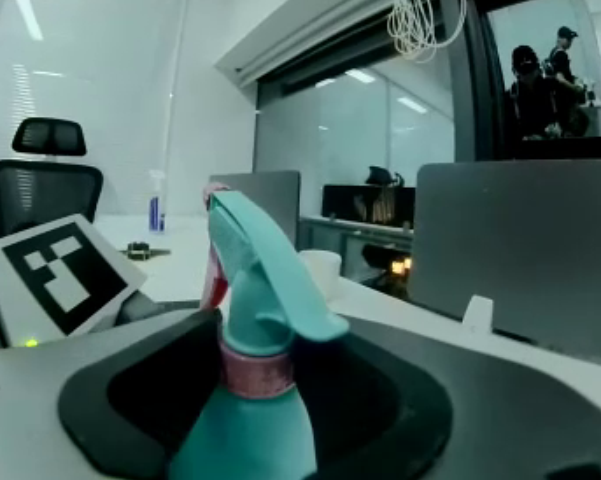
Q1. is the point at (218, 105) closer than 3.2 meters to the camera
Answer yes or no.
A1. Yes.

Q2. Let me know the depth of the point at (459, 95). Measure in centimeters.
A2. 65.8 centimeters.

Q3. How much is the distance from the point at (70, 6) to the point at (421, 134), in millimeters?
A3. 2065 millimeters.

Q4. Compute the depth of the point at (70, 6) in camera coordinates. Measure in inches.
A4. 30.8 inches.

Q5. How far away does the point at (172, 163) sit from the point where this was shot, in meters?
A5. 1.418 meters.

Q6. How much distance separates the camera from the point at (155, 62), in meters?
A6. 1.194 meters.

